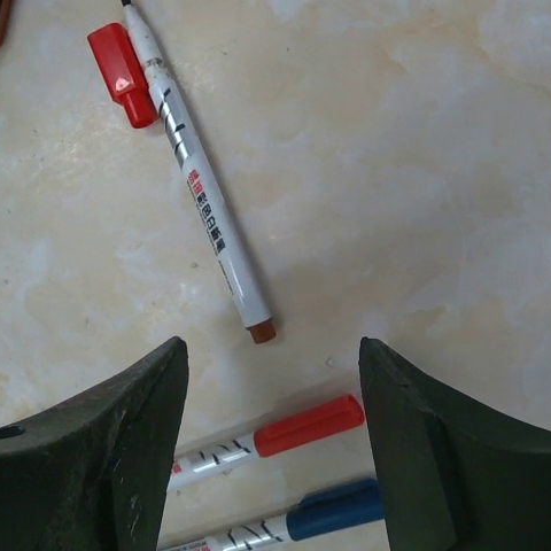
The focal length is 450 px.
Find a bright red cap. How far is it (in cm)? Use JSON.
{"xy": [339, 416], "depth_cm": 16.5}
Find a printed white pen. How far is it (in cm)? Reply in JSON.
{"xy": [186, 144], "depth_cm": 15.8}
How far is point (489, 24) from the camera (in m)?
0.150
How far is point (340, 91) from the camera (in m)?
0.158
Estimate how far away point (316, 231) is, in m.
0.166
